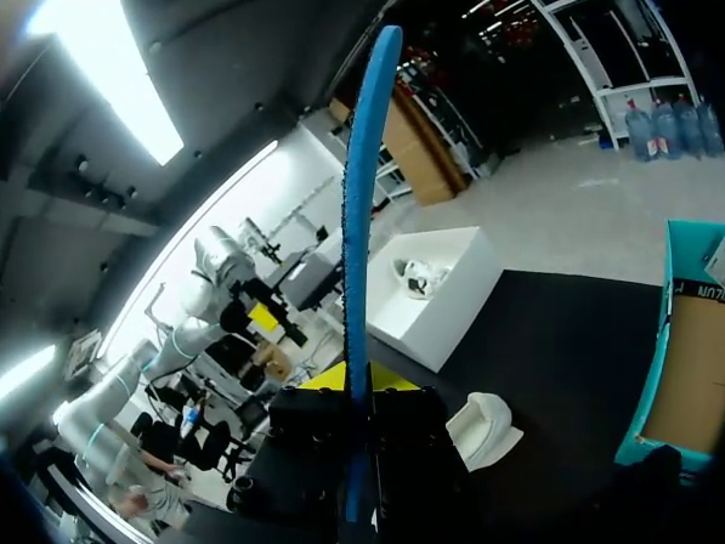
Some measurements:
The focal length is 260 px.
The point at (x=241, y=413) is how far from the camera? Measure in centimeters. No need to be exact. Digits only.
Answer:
170
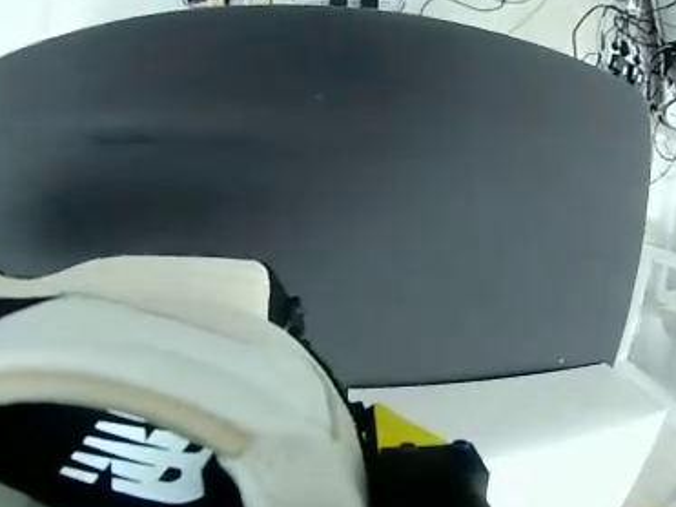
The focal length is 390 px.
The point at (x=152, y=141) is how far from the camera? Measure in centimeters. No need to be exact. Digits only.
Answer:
34
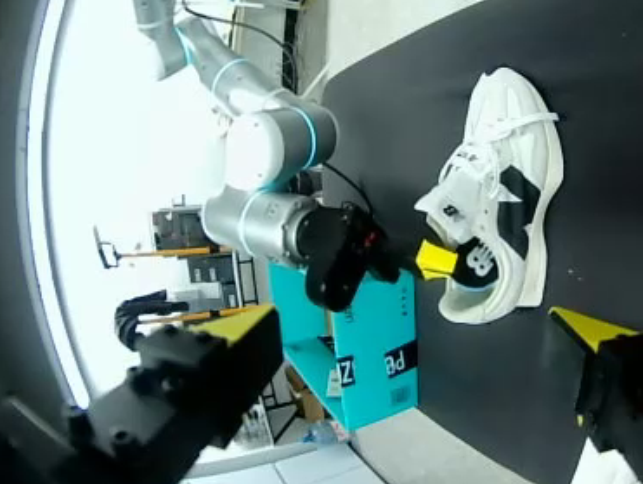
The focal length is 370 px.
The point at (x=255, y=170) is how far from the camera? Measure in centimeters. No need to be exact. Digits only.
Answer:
45
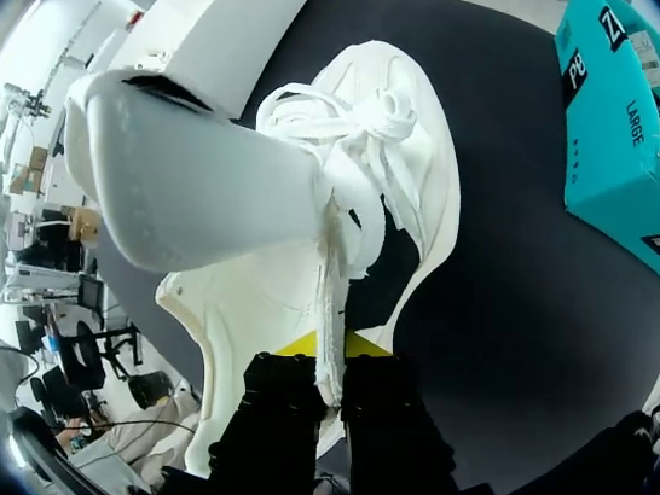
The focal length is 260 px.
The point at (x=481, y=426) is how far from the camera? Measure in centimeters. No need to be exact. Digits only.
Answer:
19
